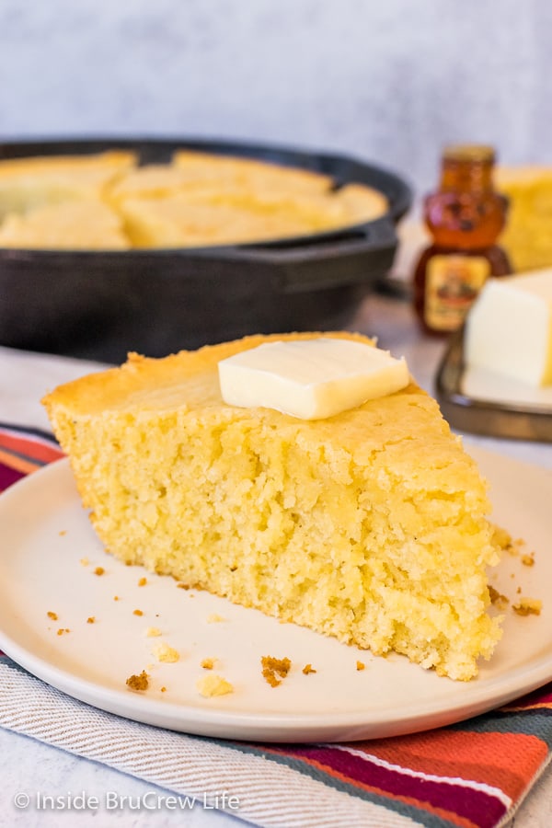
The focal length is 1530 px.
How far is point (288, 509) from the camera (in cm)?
45.3
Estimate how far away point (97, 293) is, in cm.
62.0
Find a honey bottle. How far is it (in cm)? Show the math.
Location: (459, 238)
Edges: (441, 334), (477, 144)
Size in pixels = √((477 − 441)² + (334 − 144)²) = 193 px
Actual size ≈ 8.9 cm
Distance = focal length × actual size / size in pixels = 1530 × 8.9 / 193 = 70.6 cm
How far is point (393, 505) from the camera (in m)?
0.427
